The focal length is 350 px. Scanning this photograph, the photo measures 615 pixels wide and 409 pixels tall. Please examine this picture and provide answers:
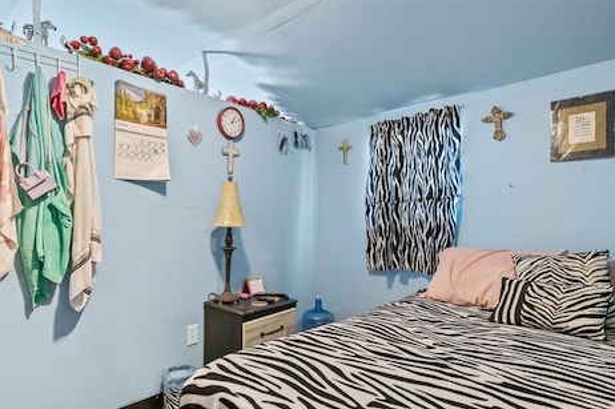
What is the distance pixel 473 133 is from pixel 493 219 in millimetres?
616

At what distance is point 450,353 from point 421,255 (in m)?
1.46

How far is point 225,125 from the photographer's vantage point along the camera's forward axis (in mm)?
2509

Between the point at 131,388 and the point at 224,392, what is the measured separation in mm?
1363

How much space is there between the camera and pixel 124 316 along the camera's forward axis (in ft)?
6.36

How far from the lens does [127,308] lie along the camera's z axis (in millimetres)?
1955

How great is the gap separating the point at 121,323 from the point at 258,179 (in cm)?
140

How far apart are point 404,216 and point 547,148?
989 mm

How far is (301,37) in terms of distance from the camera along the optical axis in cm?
206

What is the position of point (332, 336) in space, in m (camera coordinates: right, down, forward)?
(0.09, 0.53, 1.40)

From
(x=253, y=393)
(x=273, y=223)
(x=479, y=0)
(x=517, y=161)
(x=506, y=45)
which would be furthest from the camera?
(x=273, y=223)

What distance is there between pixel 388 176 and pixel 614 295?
1.56 m

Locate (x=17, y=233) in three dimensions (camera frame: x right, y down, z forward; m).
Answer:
(-1.32, 0.14, 1.53)

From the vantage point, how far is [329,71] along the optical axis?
240 cm

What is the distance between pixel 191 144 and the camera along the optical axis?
230 cm

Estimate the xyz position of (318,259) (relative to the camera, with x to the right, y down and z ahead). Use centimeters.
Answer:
(10, 53, 337)

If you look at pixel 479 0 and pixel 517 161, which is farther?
pixel 517 161

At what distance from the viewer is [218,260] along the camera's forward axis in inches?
96.4

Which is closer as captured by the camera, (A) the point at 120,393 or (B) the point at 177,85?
(A) the point at 120,393

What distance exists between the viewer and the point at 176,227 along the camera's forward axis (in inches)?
87.2

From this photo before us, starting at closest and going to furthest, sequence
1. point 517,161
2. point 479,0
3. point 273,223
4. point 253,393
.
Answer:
point 253,393, point 479,0, point 517,161, point 273,223

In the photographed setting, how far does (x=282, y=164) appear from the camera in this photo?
301 cm

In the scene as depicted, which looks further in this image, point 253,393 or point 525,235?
point 525,235
